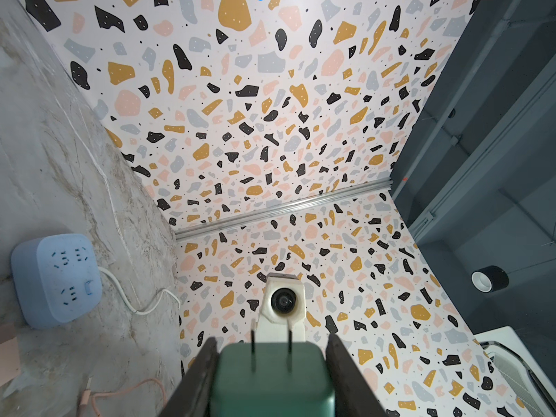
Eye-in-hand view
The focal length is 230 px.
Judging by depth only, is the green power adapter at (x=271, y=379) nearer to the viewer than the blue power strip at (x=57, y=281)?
yes
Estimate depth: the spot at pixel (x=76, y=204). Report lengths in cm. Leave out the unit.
35.5
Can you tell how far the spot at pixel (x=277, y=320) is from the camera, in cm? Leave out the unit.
18.4
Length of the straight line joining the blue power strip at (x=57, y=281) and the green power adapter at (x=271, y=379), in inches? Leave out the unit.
11.9
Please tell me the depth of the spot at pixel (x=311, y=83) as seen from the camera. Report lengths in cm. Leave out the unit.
63.7
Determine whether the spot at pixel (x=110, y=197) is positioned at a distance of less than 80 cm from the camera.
yes
